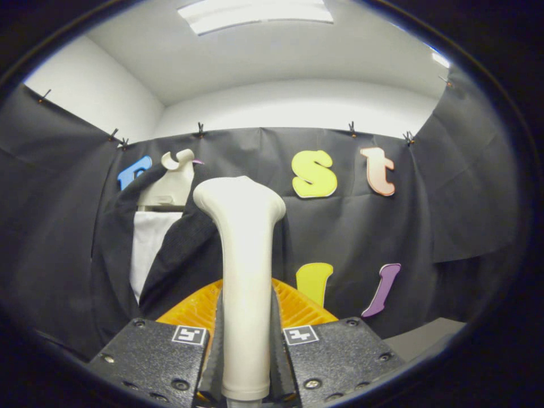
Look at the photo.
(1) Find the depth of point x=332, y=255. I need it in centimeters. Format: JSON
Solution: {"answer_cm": 62.7}
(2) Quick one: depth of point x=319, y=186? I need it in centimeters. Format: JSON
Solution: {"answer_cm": 72.3}
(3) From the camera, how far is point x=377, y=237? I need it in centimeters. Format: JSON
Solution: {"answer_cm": 63.4}
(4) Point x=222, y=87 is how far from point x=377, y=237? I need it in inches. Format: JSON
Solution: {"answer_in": 81.6}
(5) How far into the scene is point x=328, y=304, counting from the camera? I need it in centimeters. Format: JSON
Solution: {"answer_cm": 56.3}
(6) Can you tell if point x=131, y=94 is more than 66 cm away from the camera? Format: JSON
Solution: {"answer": true}
